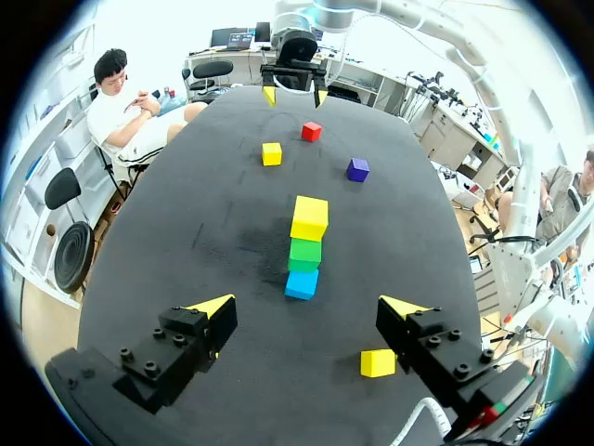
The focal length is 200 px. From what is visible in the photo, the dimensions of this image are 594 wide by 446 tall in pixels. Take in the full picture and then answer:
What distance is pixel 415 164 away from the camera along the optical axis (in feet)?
1.446

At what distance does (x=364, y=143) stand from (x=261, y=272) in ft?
1.283

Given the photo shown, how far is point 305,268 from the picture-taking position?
7.79 inches

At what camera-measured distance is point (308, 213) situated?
17.7cm

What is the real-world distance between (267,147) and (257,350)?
12.08 inches

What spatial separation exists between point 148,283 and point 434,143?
2249 mm

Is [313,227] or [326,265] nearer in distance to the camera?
[313,227]

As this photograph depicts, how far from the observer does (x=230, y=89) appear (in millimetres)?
542

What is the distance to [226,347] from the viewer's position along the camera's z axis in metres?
0.173

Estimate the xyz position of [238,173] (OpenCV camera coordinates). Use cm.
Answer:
(-11.6, -9.2, 31.1)

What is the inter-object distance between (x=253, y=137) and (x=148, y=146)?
0.724 m

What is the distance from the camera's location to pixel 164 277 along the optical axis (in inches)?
7.75

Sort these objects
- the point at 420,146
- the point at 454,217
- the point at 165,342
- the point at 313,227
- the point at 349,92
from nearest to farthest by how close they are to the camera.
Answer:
the point at 165,342 → the point at 313,227 → the point at 454,217 → the point at 420,146 → the point at 349,92

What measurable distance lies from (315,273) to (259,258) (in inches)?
2.97

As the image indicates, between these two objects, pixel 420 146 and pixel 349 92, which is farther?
pixel 349 92

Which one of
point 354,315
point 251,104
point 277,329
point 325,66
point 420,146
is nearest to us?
point 277,329

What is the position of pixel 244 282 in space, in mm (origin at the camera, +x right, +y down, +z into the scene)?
(-73, 66, 218)

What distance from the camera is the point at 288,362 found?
17.6cm

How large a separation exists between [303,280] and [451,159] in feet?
7.016

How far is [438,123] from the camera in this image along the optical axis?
1.442 m

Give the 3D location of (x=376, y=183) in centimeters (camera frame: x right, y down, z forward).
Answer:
(13.8, -8.6, 36.0)

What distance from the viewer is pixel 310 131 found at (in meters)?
0.381

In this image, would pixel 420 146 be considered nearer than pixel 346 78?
Yes
